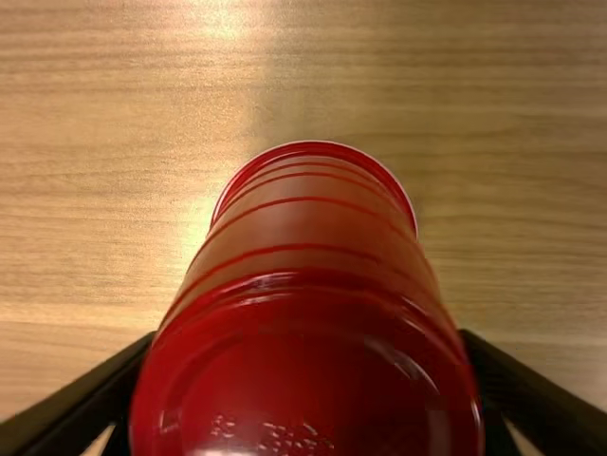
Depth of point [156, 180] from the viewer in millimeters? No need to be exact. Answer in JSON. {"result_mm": 164}
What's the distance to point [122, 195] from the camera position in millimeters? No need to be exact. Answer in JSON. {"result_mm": 166}
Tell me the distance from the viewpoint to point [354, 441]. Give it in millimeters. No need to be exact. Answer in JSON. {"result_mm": 62}
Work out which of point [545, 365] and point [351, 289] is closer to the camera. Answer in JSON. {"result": "point [351, 289]"}
